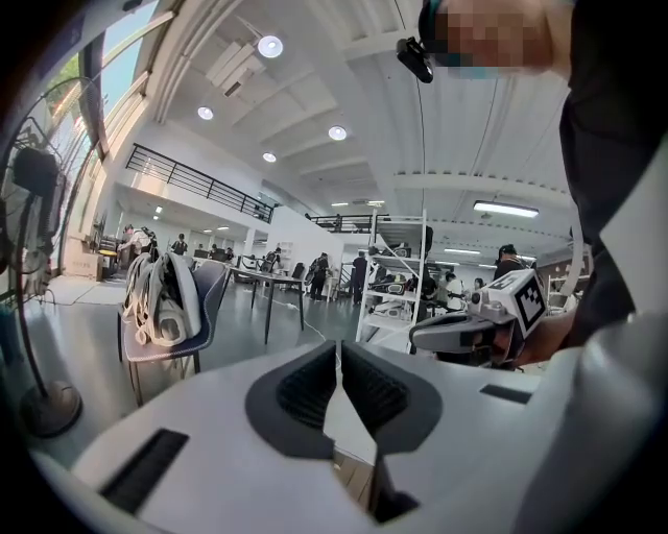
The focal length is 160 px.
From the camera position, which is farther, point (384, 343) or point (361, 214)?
point (361, 214)

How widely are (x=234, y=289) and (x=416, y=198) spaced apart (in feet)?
16.018

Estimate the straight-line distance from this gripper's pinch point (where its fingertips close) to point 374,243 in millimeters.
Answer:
1702

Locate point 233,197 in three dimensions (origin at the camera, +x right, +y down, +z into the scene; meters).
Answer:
(-3.767, -2.448, 4.805)

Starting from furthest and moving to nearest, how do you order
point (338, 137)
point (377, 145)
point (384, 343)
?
point (338, 137), point (384, 343), point (377, 145)

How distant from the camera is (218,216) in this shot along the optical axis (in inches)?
174.76

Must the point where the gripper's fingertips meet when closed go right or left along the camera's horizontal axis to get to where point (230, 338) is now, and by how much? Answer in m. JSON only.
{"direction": "left", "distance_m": 1.184}

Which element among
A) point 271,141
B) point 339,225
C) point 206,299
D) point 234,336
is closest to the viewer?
point 206,299

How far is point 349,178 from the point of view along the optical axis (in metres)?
5.584

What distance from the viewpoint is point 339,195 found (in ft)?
21.595

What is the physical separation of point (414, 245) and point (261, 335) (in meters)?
2.268

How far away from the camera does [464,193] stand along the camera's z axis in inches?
92.02

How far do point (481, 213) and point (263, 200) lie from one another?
24.066ft

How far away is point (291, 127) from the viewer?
383.4 centimetres

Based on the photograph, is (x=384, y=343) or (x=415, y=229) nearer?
(x=415, y=229)

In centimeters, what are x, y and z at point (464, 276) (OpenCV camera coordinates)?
(478.1, 43.0, 501.5)

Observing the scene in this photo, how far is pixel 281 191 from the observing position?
6390 millimetres

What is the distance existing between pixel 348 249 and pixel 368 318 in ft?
14.010

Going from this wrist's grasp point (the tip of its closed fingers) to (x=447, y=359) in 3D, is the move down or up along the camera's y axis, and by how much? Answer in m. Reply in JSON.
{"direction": "down", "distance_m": 0.077}

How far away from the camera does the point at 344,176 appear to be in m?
5.534

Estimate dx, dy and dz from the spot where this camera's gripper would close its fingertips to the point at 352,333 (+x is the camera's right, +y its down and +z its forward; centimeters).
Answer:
(21.3, 101.0, 224.3)

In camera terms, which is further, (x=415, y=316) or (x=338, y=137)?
(x=338, y=137)

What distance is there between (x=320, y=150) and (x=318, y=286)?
176.65 inches

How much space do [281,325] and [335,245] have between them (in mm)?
3607

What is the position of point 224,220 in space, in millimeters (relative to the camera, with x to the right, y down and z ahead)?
(-3990, -1590, 4758)

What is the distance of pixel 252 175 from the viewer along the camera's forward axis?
5.273m

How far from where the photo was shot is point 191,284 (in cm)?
56.9
